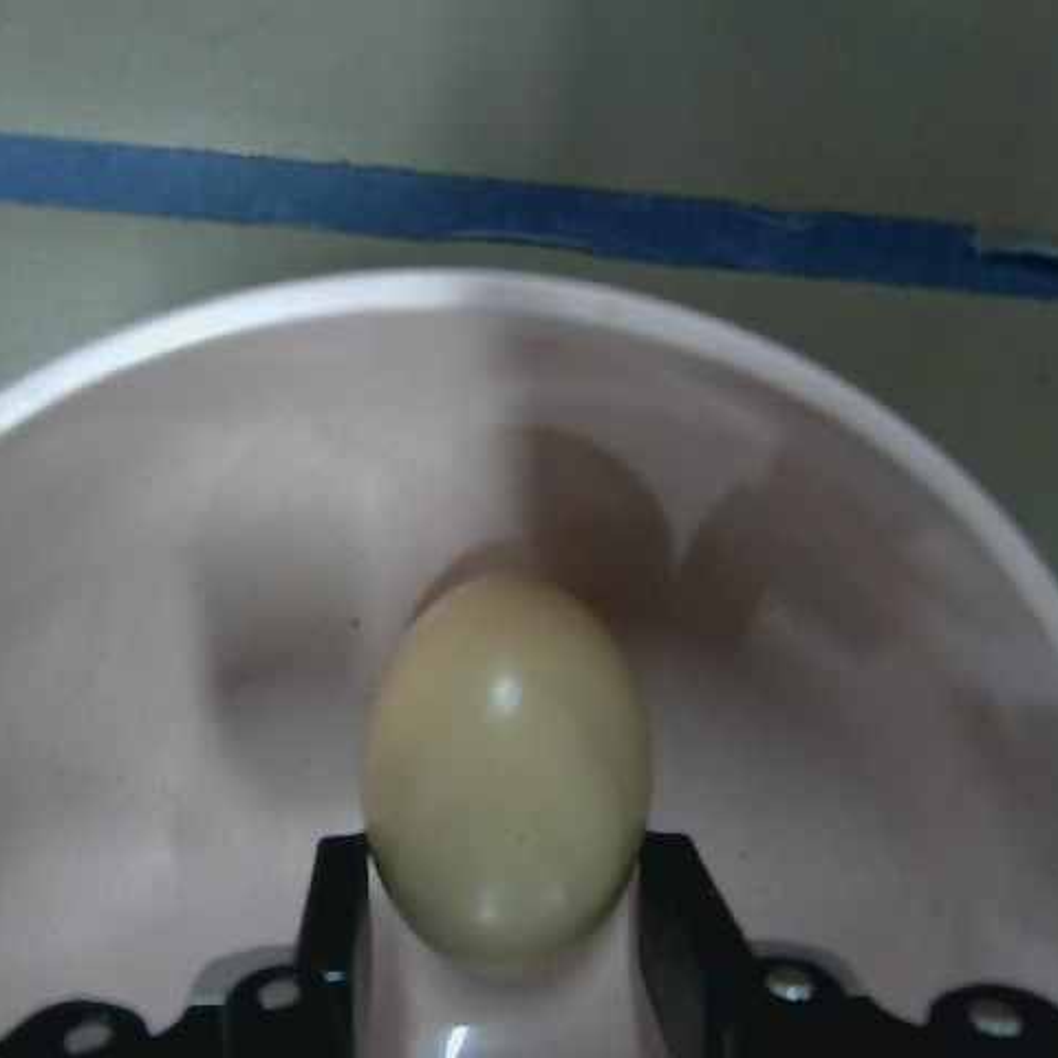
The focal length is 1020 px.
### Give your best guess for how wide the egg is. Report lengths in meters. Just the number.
0.040

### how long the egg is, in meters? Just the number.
0.057

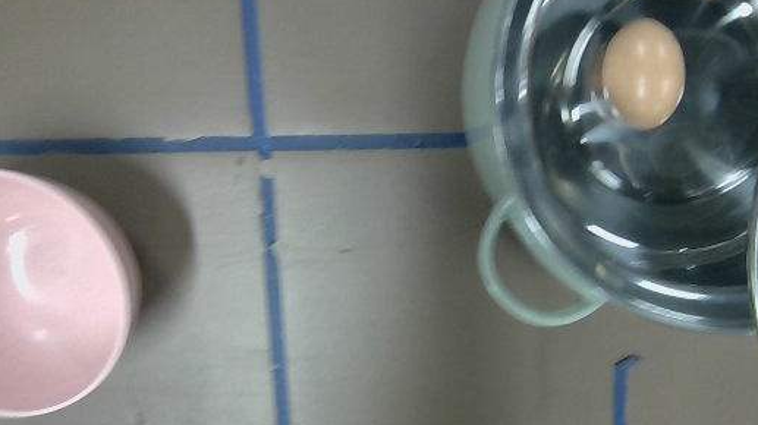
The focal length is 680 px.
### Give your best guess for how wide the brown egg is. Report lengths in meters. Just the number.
0.049

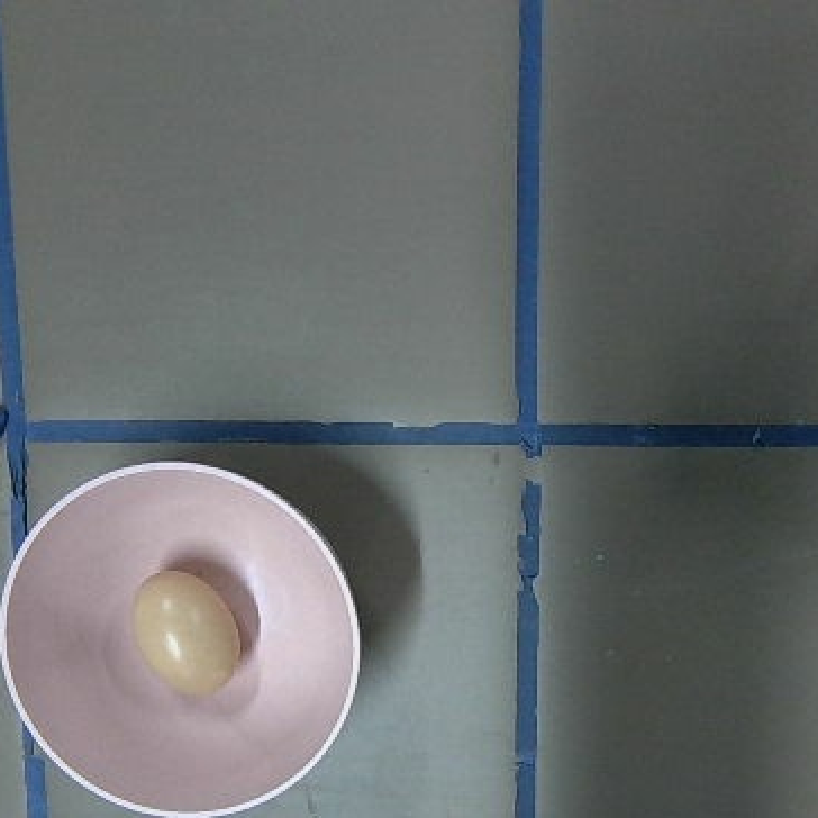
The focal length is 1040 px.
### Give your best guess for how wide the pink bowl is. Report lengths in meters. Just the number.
0.146

